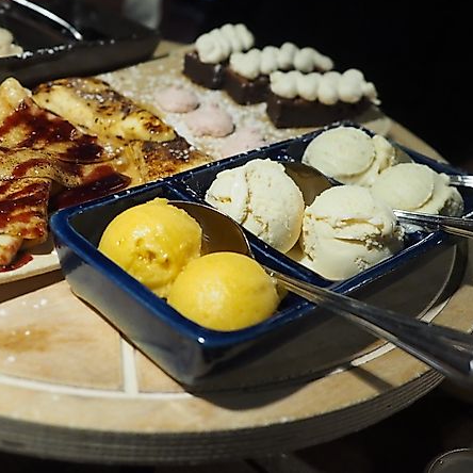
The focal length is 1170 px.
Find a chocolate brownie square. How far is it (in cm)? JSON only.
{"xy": [310, 111], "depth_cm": 76.2}
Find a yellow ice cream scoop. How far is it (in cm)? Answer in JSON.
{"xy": [224, 292], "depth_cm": 54.5}
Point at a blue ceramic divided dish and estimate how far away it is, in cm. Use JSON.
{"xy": [165, 322], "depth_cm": 52.6}
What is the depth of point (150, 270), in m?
0.563
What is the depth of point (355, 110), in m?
0.775
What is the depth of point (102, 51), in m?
0.793
